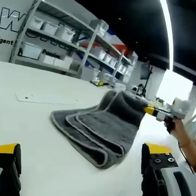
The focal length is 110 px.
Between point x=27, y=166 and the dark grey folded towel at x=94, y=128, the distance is 18 cm.
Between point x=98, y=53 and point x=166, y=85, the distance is 467 cm.
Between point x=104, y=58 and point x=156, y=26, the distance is 197 cm.
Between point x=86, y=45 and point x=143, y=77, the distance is 191 cm.
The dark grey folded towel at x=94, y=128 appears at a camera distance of 27 cm.
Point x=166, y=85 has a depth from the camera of 549 cm.
